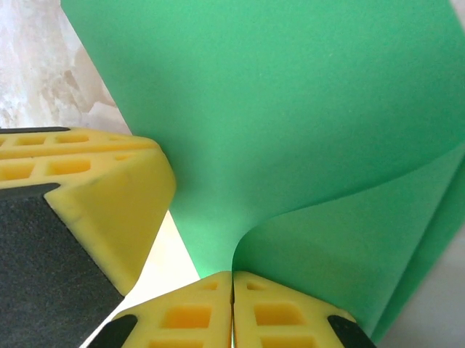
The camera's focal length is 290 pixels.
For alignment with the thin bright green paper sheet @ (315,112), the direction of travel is right.
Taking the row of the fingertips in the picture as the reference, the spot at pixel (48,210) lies above it.
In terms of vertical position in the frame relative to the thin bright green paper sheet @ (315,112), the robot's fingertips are further down.
